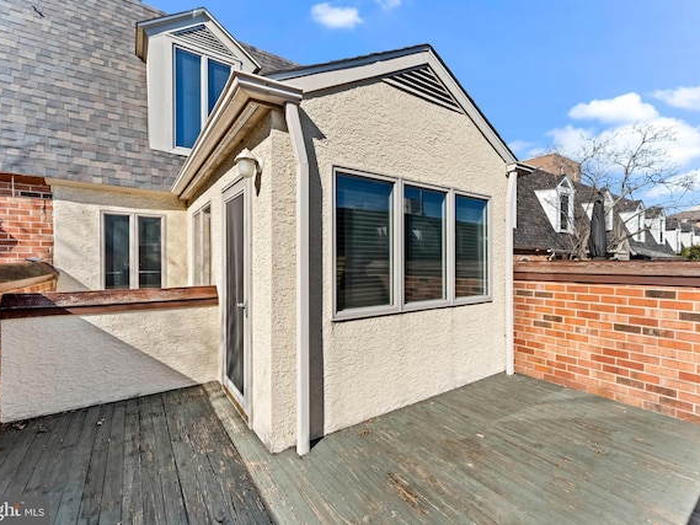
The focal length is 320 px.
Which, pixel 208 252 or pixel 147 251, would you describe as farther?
pixel 147 251

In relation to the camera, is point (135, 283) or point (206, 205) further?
point (135, 283)

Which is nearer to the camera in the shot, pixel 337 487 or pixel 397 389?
pixel 337 487

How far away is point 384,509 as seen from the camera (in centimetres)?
246

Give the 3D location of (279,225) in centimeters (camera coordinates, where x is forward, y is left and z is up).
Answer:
(316, 67, 36)

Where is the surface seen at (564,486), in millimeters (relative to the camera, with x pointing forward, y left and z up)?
(2678, -1797, -1875)

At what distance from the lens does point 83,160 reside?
19.9ft

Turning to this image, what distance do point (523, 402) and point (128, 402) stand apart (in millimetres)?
5207

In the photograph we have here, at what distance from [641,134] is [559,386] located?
14.5 m

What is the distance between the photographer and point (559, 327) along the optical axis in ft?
16.2

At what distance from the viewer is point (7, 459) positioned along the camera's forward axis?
312 centimetres

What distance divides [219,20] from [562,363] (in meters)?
10.1

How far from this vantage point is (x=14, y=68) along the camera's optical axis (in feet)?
20.3

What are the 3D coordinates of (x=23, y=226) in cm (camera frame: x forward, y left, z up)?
(576, 562, 62)

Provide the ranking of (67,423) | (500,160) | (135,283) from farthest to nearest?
(135,283) → (500,160) → (67,423)

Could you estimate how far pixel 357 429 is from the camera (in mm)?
3605

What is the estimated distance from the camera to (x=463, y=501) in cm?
254

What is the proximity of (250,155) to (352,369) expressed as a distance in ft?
8.29

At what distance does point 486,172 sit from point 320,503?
15.9ft

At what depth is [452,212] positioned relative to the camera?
15.0ft

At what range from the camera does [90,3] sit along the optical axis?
25.4ft

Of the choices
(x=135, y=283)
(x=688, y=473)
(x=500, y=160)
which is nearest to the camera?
(x=688, y=473)

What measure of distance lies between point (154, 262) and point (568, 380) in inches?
308
